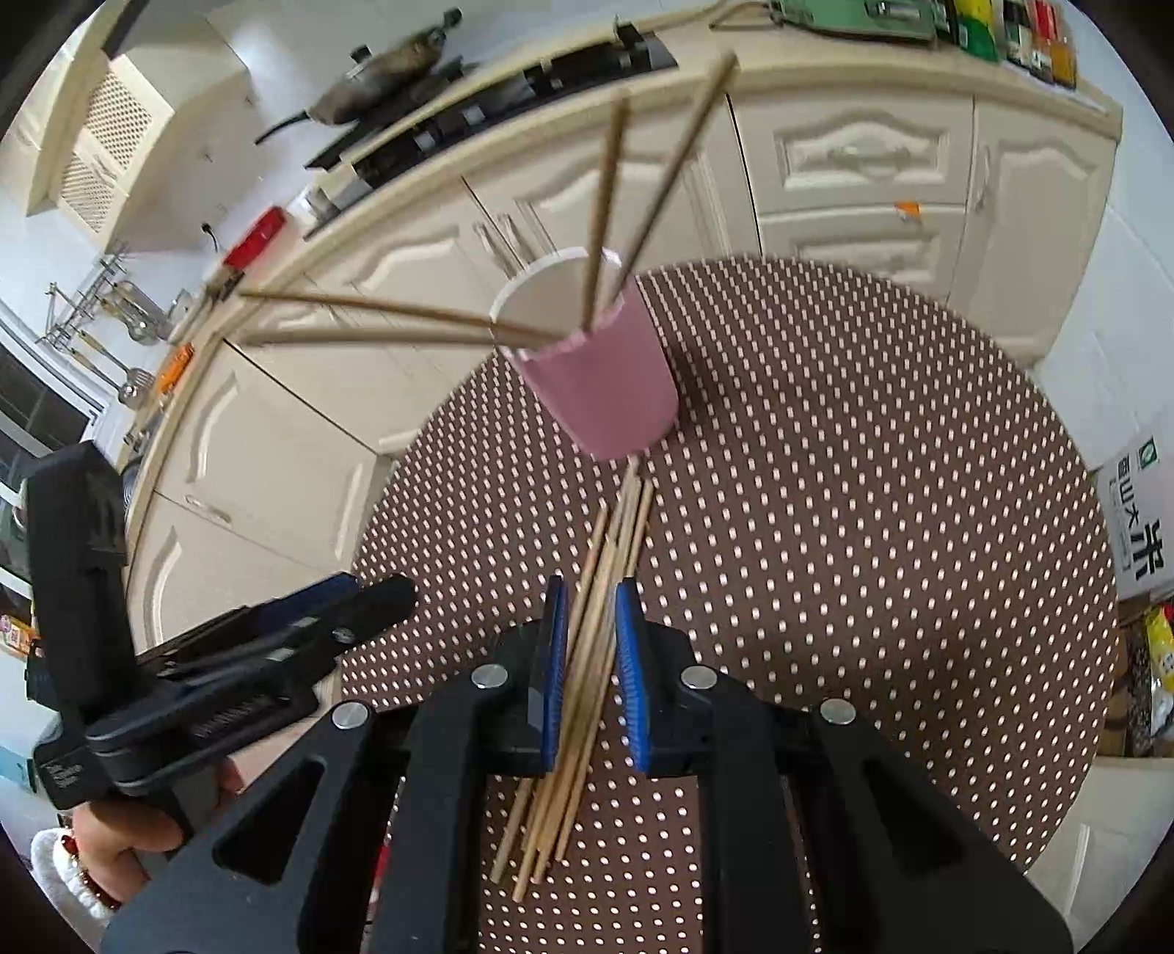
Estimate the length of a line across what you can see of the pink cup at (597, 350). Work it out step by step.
True span ~ 7.4 cm
Edges: (526, 382), (654, 326)
Span in the image = sqrt((654 - 526)**2 + (382 - 326)**2) = 140 px
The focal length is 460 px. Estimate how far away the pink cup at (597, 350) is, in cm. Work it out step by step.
Distance from the camera = focal length * true span / span in the image = 460 * 7.4 / 140 = 24.3 cm
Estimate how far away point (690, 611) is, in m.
0.235
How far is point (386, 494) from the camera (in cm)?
36.8
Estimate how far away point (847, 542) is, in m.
0.214
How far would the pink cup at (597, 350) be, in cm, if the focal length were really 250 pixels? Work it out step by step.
Distance from the camera = focal length * true span / span in the image = 250 * 7.4 / 140 = 13.2 cm
